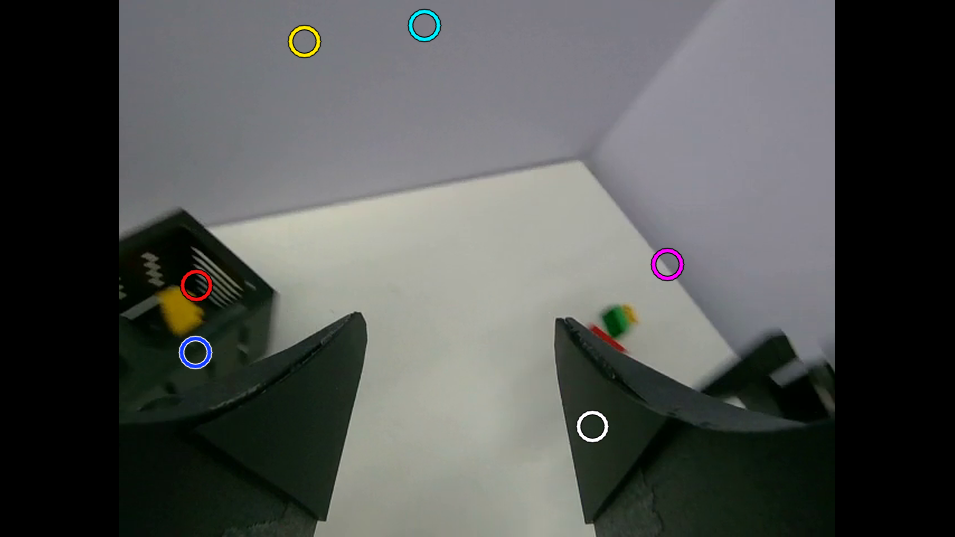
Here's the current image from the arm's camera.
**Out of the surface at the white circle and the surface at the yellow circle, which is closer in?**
The surface at the white circle

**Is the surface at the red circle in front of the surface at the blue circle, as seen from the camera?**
No

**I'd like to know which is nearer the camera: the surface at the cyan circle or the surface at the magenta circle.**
The surface at the cyan circle

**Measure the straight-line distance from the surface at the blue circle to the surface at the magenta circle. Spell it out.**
Eighty-one centimetres

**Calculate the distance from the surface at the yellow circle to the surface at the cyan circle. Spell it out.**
Twelve centimetres

